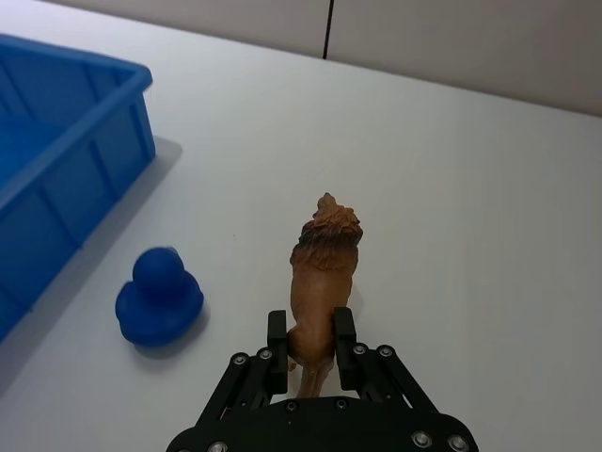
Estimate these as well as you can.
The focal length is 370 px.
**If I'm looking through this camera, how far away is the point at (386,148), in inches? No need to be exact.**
14 in.

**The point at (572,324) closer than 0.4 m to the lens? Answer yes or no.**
Yes.

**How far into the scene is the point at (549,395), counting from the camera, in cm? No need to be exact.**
21 cm.

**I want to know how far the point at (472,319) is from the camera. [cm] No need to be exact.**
24 cm.

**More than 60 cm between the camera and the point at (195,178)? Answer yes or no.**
No.

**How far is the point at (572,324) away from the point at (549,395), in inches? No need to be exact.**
2 in.

